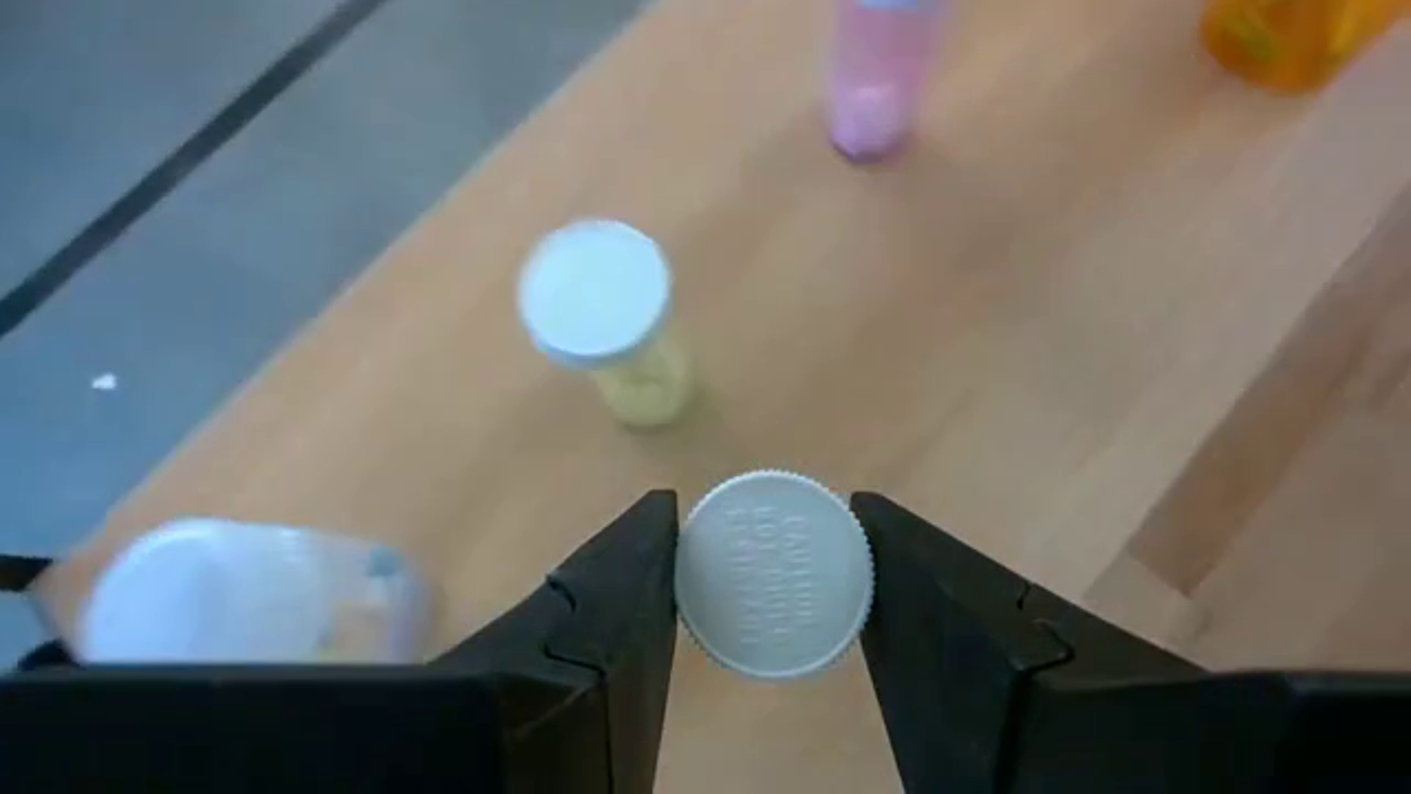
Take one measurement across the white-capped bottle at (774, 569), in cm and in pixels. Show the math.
Actual span ≈ 2.5 cm
Endpoints: (774, 470), (774, 678)
Span in pixels = 678 - 470 = 208 px
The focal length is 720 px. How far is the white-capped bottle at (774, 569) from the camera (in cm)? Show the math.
Depth = focal length * actual span / span in pixels = 720 * 2.5 / 208 = 8.7 cm
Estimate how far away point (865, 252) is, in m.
0.186
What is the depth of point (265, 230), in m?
1.323
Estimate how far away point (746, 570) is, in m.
0.089
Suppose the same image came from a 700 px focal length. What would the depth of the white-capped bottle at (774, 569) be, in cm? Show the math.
Depth = focal length * actual span / span in pixels = 700 * 2.5 / 208 = 8.4 cm
